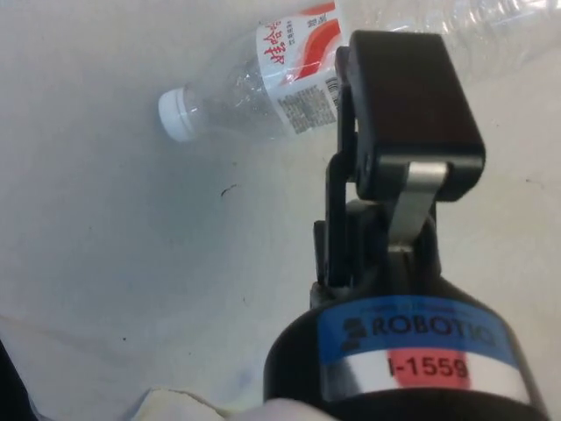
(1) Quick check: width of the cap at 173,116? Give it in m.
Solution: 0.018 metres.
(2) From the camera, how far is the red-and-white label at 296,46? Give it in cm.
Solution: 28.0 centimetres.
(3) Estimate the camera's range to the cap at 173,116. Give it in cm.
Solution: 31.7 centimetres.
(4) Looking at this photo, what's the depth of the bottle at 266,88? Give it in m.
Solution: 0.285 metres.
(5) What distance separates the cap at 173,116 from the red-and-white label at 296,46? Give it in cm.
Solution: 8.6 centimetres.
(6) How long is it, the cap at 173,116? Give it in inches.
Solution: 1.2 inches.
